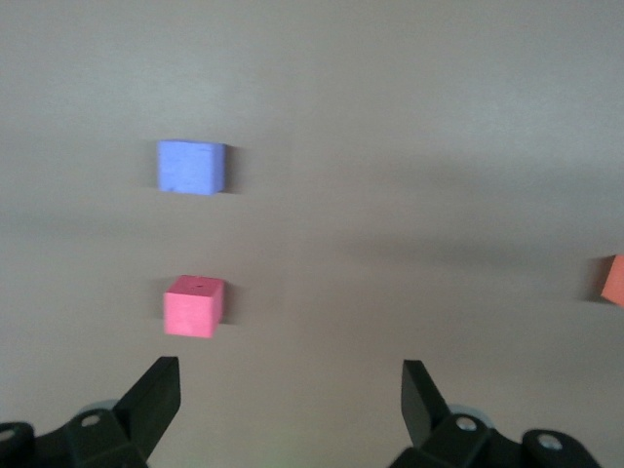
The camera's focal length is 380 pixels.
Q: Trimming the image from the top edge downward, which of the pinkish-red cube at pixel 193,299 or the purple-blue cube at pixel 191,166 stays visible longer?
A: the pinkish-red cube
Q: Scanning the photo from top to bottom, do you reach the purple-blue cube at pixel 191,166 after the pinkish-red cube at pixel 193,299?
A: no
